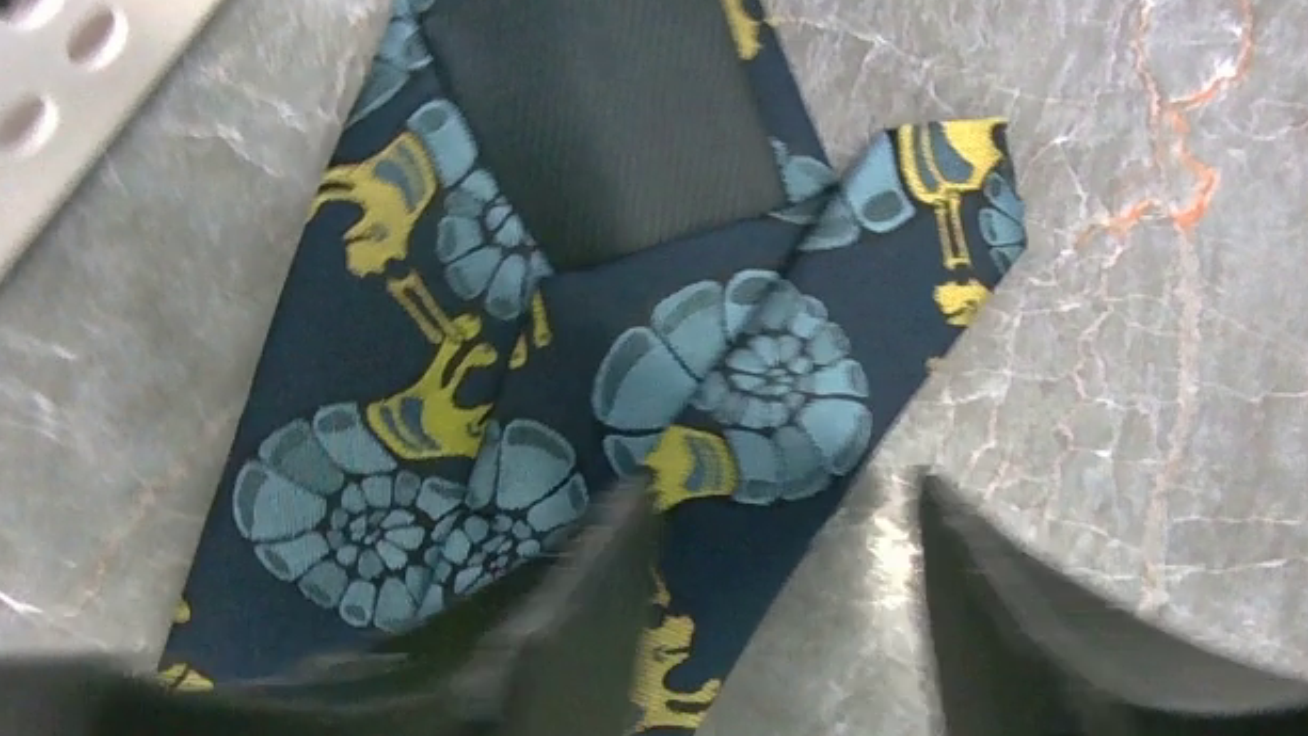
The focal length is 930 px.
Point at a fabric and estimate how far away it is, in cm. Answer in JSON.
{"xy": [607, 297], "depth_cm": 15.3}
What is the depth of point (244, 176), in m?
0.148
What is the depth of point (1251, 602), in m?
0.183
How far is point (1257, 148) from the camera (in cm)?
18.4
